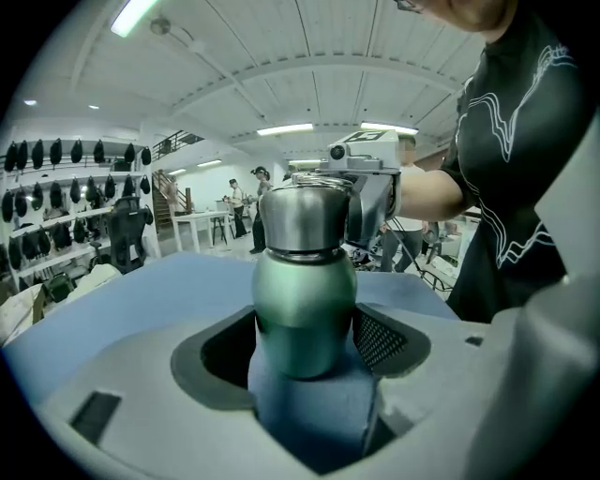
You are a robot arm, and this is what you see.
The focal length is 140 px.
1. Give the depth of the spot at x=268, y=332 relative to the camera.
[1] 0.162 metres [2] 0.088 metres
[2] 0.088 metres
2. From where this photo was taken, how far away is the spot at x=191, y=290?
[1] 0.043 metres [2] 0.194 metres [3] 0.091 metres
[2] 0.194 metres
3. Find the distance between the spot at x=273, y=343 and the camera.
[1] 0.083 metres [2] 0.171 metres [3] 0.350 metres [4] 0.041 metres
[1] 0.083 metres
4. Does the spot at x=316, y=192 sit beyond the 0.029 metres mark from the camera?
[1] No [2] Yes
[2] Yes
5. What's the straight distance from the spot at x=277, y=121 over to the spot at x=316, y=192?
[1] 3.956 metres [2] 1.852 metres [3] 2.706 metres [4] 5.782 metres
[1] 3.956 metres
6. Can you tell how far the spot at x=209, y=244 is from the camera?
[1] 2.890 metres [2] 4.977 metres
[1] 2.890 metres
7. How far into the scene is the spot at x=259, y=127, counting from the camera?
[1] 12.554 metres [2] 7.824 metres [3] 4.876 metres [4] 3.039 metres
[4] 3.039 metres
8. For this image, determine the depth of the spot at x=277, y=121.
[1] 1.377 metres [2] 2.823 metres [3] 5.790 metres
[2] 2.823 metres
